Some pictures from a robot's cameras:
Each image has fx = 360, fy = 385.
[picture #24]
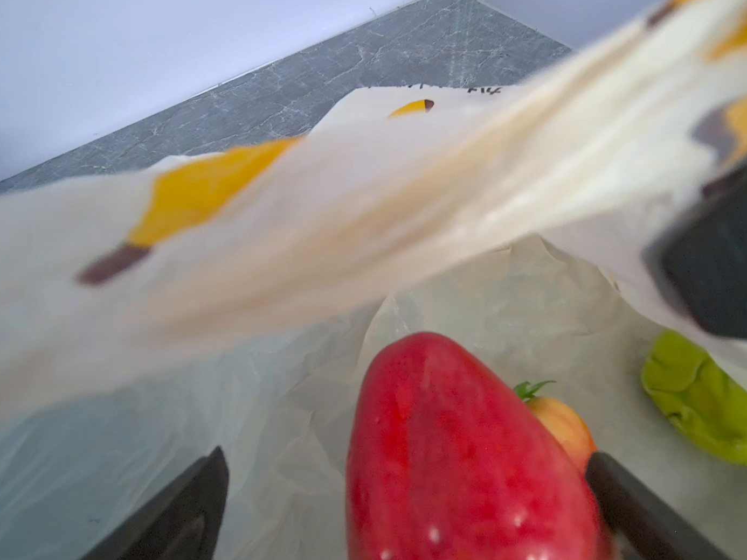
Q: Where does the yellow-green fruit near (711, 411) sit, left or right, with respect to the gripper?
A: right
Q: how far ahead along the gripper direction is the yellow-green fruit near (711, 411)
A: 60 mm
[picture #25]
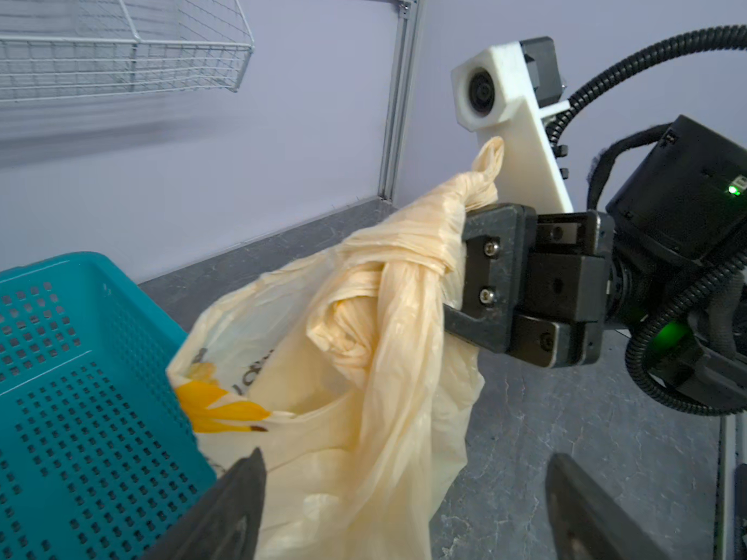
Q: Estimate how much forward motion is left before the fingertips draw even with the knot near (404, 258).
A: 59 mm
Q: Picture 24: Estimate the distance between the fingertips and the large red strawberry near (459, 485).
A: 30 mm
